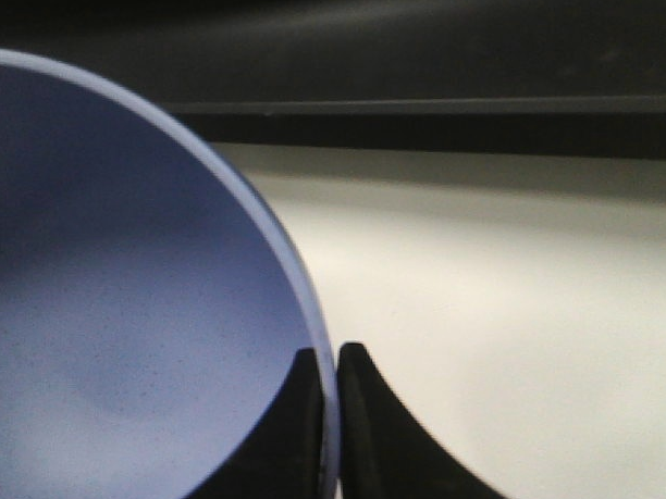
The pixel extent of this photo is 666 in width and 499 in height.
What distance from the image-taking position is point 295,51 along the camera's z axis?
13.04 inches

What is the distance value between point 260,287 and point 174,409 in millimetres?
46

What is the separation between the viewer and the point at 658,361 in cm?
29.4

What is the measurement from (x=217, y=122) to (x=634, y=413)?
1.009 feet

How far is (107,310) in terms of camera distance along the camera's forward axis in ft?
0.497

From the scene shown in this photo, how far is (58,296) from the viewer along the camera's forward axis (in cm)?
15.1

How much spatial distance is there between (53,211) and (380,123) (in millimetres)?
186

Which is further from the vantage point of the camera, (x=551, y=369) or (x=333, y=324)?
(x=333, y=324)

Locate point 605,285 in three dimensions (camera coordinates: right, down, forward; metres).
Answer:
(0.153, 0.020, 0.302)

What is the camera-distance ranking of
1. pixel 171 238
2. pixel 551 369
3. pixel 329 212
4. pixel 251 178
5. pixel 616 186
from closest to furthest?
pixel 171 238
pixel 616 186
pixel 551 369
pixel 329 212
pixel 251 178

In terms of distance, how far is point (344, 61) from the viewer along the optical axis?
12.23 inches

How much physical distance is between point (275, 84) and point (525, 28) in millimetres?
148

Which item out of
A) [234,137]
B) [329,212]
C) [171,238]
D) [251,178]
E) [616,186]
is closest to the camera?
[171,238]

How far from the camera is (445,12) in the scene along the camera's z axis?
28.4 cm

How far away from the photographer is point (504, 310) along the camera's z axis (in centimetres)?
33.6

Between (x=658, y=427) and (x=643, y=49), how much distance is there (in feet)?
0.668

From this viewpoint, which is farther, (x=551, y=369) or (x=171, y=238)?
(x=551, y=369)

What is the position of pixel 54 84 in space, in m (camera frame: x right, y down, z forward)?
(-0.059, -0.035, 0.114)

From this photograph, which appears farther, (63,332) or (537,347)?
(537,347)

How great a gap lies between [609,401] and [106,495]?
0.908 feet

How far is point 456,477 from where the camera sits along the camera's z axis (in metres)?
0.068

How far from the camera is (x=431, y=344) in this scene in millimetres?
369

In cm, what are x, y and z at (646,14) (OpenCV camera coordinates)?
(13.9, -10.4, 23.5)
